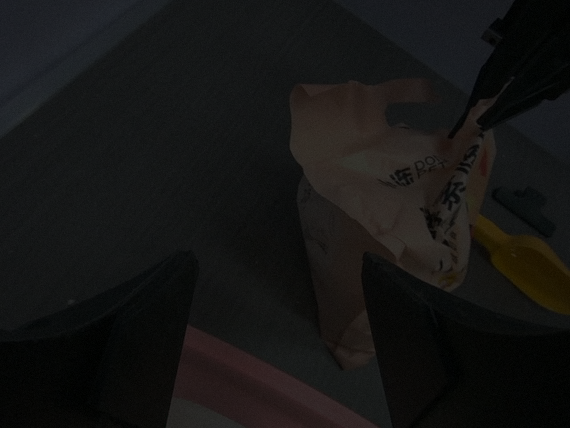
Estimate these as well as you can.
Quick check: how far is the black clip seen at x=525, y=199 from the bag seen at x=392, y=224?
I'd say 40.5 centimeters.

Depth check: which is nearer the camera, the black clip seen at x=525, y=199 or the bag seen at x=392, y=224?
It looks like the bag is nearer.

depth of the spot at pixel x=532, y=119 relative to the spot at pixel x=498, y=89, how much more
Looks like 33.8 centimeters.

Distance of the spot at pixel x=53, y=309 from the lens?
I'd estimate 29.0 centimeters.

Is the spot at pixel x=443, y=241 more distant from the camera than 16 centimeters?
Yes

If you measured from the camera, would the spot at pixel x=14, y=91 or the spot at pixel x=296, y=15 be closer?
That's the spot at pixel x=14, y=91.

